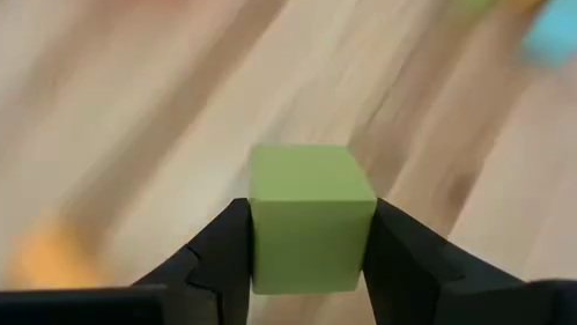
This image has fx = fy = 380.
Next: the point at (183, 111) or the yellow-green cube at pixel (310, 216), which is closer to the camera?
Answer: the yellow-green cube at pixel (310, 216)
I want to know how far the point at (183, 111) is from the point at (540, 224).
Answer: 23.7cm
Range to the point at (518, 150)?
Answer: 25.2cm
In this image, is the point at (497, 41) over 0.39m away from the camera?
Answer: no
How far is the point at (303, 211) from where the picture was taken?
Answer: 8.7cm
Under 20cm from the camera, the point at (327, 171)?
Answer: yes
